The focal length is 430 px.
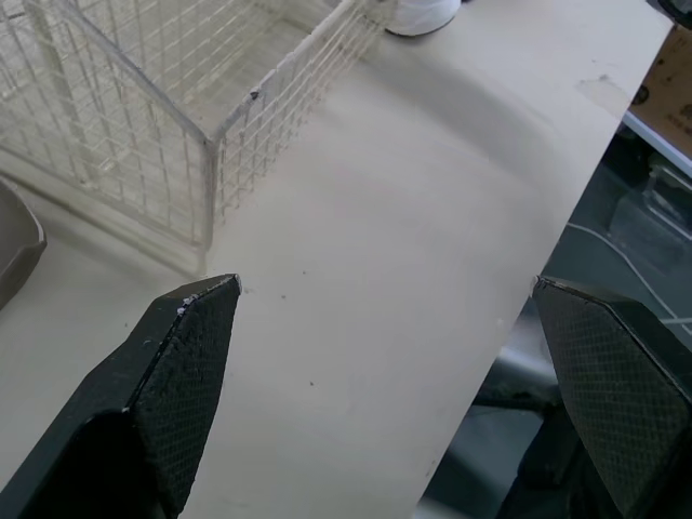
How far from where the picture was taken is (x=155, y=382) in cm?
6.0

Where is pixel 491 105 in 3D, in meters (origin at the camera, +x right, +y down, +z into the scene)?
(0.130, -0.136, 0.383)

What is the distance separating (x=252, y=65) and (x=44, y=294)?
212 millimetres

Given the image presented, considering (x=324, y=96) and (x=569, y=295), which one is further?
(x=324, y=96)

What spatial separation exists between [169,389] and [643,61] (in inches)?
25.63

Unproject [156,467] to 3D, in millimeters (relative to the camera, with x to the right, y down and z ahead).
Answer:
(-28, 31, 61)

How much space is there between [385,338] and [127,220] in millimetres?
161

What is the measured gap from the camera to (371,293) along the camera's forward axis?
25.9cm

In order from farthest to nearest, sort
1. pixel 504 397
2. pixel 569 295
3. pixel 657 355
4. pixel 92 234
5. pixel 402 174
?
pixel 504 397
pixel 402 174
pixel 92 234
pixel 569 295
pixel 657 355

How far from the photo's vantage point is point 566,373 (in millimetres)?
87

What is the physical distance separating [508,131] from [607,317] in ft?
1.10

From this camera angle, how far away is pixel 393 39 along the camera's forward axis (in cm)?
38.5

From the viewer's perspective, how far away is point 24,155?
235 mm

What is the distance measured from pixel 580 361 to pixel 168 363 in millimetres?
75

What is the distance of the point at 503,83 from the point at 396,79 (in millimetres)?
117

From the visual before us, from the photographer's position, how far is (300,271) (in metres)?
0.25

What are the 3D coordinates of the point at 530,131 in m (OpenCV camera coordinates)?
(0.165, -0.113, 0.382)

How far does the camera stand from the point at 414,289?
0.27 metres

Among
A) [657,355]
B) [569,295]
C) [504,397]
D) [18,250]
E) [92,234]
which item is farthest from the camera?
[504,397]

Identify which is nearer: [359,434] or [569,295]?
[569,295]

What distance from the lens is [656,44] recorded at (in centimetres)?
54.9

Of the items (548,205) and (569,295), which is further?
(548,205)

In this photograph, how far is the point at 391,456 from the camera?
0.22 meters
